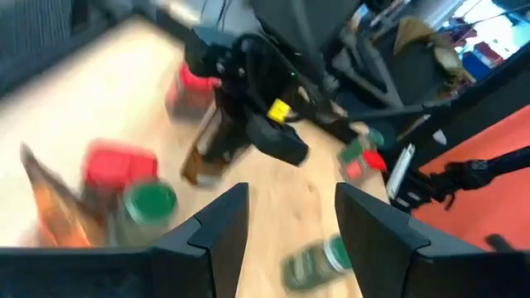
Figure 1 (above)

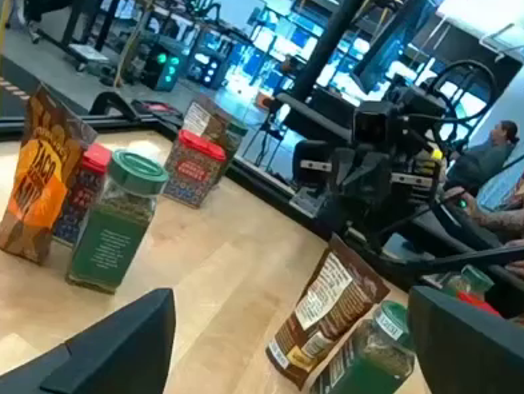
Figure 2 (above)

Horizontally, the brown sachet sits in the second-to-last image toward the left.
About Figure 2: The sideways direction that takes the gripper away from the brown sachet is left.
